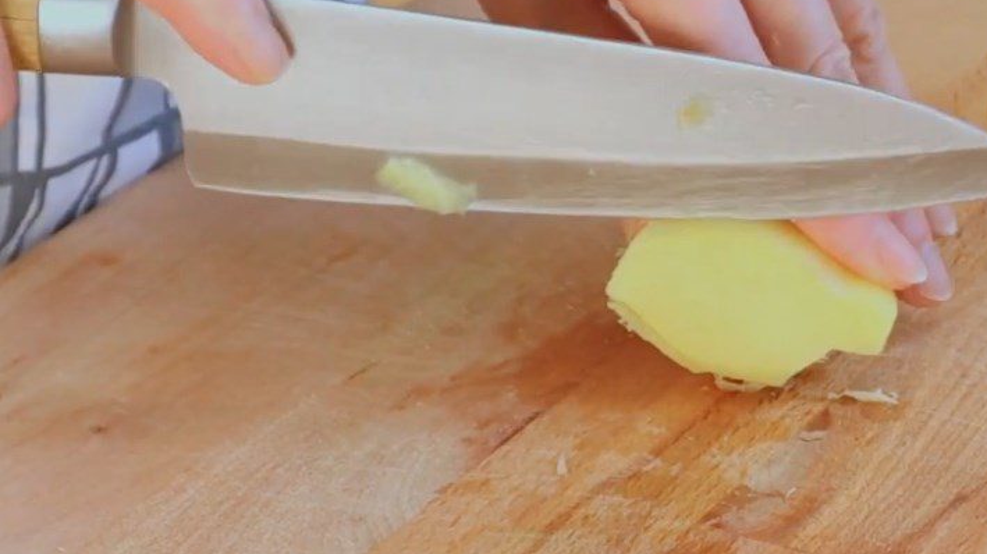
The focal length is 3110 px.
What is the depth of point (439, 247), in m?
0.711
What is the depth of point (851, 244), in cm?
64.3
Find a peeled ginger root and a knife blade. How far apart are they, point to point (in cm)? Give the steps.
Peeled ginger root: pixel (744, 298), depth ~ 64.9 cm
Knife blade: pixel (533, 119), depth ~ 64.4 cm
Offset in the image plane ~ 5.7 cm
Depth offset = 64.9 - 64.4 = 0.5 cm
Straight-line distance = sqrt(offset in the image plane**2 + depth offset**2) = sqrt(5.7**2 + 0.5**2) = 5.7 cm
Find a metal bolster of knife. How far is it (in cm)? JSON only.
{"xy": [78, 22], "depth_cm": 63.1}
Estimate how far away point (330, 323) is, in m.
0.688
